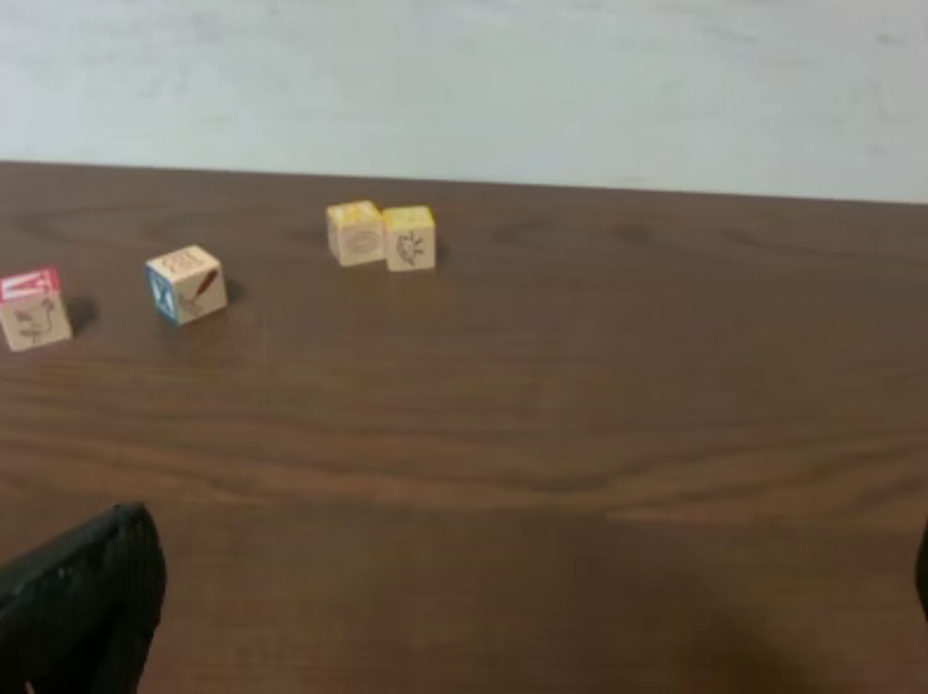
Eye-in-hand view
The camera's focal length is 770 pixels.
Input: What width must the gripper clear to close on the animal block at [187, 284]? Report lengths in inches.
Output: The animal block at [187, 284]: about 1.4 in.
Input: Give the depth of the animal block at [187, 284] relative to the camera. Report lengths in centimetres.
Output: The camera is 41.1 cm from the animal block at [187, 284].
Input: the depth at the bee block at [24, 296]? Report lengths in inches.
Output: That's 15.2 in.
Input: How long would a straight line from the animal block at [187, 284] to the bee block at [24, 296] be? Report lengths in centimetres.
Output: My estimate is 7.7 cm.
